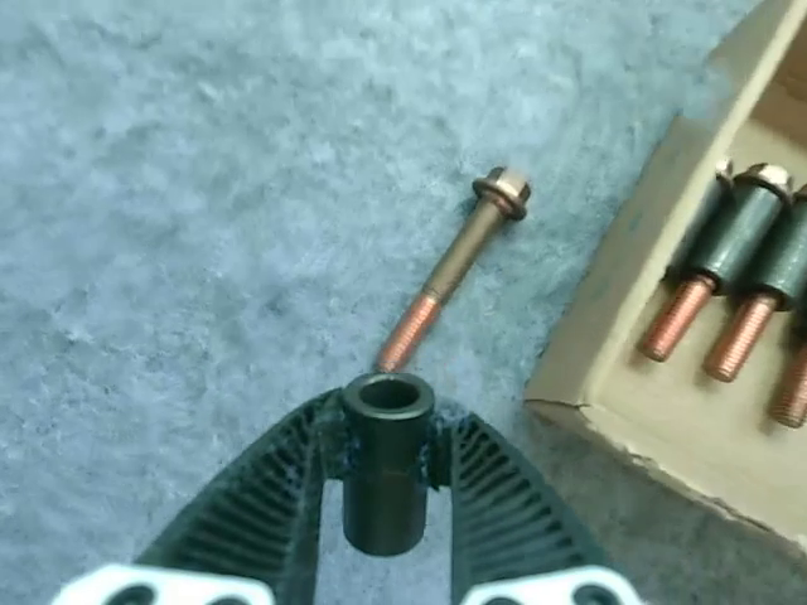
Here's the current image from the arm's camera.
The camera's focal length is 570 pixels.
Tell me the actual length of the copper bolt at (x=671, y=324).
approx. 3.2cm
